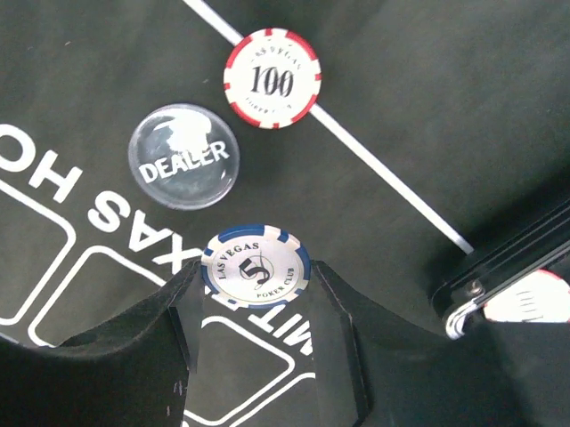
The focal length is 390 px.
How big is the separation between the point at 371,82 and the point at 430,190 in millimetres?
62

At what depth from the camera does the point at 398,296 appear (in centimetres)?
22.5

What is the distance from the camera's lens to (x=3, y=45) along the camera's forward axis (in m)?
0.151

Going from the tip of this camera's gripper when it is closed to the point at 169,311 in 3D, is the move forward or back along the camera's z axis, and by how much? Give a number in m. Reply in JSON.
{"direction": "back", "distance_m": 0.056}

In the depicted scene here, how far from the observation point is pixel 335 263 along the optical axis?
212 millimetres

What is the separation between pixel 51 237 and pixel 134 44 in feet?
0.367

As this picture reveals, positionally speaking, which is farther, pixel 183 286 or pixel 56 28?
pixel 56 28

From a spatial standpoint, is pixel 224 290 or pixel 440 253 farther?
pixel 440 253

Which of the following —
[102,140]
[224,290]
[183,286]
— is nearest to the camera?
[183,286]

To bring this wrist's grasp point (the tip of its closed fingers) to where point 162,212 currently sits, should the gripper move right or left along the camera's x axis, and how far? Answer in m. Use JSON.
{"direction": "left", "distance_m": 0.051}

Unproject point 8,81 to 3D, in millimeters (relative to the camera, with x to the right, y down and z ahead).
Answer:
(-118, -57, 157)

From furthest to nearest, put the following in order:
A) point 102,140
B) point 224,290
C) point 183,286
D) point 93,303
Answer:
point 93,303, point 102,140, point 224,290, point 183,286

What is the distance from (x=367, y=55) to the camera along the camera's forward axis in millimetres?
161

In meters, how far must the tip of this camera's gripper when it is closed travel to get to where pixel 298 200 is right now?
0.054

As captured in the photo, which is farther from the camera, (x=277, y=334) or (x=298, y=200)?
(x=277, y=334)

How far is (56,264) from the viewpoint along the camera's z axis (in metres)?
0.205

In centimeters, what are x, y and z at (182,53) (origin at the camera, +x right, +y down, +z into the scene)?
(-4.2, -6.6, 15.6)

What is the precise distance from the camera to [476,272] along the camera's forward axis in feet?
0.620

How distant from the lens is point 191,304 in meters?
0.098

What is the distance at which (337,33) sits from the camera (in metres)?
0.156

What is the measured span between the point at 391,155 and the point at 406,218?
0.036m

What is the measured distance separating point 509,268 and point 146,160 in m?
0.174

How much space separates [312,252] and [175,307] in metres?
0.119

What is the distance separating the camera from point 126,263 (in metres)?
0.207

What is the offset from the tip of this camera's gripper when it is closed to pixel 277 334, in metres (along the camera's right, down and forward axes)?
(0.006, 0.054, 0.088)

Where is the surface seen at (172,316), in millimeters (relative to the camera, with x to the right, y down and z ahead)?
(-27, 24, 90)

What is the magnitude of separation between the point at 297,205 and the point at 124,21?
109 mm
